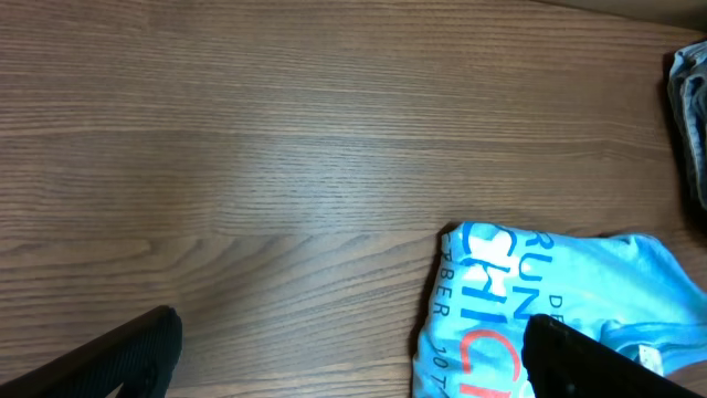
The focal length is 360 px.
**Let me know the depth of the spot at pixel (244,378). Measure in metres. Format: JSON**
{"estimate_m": 0.305}

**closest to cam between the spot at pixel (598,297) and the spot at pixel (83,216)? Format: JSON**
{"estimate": "spot at pixel (83,216)"}

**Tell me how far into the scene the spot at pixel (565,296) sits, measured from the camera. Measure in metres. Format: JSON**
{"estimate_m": 0.347}

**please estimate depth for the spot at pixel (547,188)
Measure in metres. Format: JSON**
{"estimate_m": 0.399}

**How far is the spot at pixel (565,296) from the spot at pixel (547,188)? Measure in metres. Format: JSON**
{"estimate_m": 0.120}

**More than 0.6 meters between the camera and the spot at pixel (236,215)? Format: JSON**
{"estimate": false}

